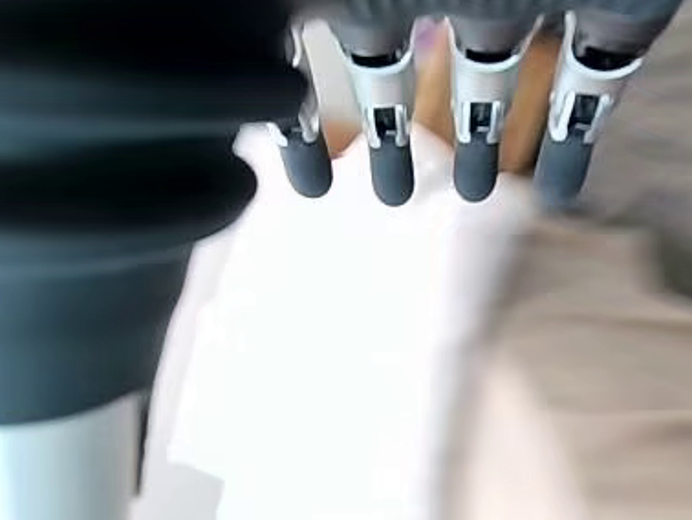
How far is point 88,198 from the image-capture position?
6.6cm

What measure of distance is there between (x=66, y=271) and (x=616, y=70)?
4.02 inches

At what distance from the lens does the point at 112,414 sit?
0.09 meters

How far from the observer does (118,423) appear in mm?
89

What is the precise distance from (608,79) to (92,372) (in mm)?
106

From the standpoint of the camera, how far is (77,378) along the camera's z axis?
0.08 m

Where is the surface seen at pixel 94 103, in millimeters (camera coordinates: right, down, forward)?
(-24, -15, 60)

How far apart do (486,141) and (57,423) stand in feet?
0.45

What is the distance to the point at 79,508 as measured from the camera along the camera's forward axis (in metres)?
0.10

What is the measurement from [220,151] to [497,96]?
92 millimetres

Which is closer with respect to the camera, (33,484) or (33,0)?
(33,0)

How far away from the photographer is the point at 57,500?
8.9cm

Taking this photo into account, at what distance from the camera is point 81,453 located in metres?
0.09

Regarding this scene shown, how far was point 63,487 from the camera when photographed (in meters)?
0.09

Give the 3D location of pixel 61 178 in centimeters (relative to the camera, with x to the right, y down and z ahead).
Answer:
(-3.0, -0.8, 6.5)

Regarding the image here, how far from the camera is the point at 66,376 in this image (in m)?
0.08

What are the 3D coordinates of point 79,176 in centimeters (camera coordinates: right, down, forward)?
(-2.8, -0.9, 6.6)

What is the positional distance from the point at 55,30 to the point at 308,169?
138 mm
